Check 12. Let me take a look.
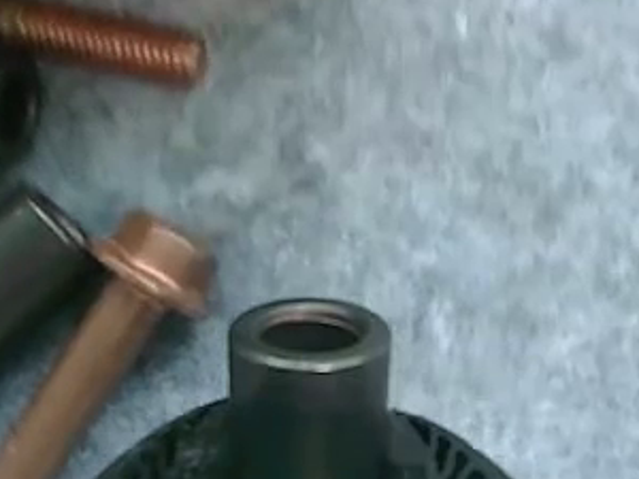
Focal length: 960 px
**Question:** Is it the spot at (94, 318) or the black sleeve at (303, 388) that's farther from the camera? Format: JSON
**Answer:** {"answer": "spot at (94, 318)"}

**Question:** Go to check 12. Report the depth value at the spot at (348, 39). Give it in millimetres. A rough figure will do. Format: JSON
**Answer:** {"answer_mm": 157}

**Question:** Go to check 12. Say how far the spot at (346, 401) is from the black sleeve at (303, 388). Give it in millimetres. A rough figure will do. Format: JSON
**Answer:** {"answer_mm": 5}

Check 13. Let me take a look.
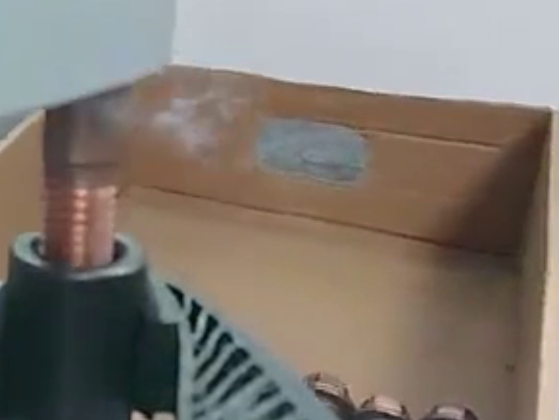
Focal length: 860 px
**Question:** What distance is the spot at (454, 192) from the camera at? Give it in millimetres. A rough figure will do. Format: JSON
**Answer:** {"answer_mm": 353}

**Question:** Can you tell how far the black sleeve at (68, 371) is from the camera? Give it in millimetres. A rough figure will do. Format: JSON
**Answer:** {"answer_mm": 112}

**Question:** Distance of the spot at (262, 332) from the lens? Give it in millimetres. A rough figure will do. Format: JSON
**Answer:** {"answer_mm": 326}

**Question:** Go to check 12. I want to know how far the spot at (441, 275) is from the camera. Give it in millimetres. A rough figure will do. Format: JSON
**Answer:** {"answer_mm": 150}

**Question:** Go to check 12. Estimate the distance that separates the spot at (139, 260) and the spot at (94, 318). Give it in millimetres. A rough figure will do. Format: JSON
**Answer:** {"answer_mm": 11}

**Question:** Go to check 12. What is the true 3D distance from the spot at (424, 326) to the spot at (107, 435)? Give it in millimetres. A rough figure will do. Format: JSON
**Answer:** {"answer_mm": 52}

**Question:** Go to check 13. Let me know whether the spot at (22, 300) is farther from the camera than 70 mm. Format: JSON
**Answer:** {"answer": true}

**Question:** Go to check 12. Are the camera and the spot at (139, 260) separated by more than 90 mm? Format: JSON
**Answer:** {"answer": true}

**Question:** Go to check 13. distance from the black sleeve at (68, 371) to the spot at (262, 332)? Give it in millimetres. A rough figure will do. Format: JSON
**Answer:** {"answer_mm": 217}

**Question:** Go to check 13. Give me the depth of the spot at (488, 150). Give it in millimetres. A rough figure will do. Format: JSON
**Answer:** {"answer_mm": 338}

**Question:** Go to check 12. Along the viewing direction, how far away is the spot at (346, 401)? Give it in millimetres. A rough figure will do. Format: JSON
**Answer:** {"answer_mm": 106}

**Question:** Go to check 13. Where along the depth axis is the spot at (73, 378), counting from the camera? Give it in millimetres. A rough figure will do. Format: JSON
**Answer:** {"answer_mm": 112}

